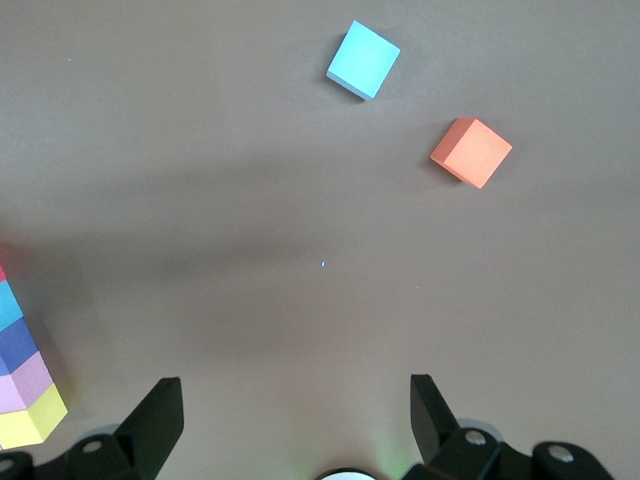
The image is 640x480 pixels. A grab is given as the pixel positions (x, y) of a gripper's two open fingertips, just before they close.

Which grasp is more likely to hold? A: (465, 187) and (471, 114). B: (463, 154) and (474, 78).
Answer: A

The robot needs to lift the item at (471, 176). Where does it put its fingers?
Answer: [[447, 177], [489, 126]]

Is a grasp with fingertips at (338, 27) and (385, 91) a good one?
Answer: Yes

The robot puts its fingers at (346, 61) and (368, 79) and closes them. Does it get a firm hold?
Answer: No

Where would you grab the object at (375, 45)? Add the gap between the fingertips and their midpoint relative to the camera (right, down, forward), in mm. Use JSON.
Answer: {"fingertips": [[330, 45], [389, 82]], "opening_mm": 81, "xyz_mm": [45, -209, 453]}

